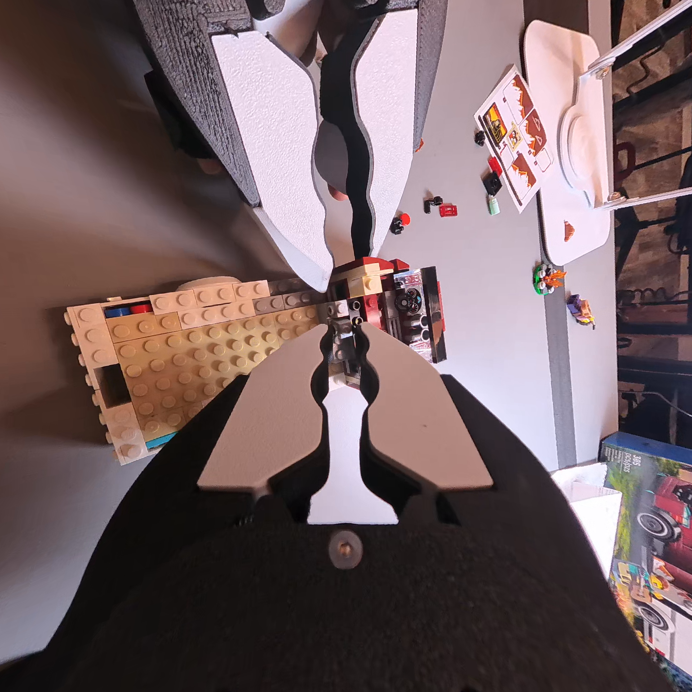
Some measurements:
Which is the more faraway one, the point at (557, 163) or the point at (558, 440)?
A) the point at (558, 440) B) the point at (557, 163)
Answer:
A
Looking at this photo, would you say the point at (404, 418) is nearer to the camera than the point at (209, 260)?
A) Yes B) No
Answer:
A
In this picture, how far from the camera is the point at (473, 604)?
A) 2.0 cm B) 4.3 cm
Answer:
B
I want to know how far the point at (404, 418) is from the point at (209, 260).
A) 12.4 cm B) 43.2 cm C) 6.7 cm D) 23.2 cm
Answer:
A
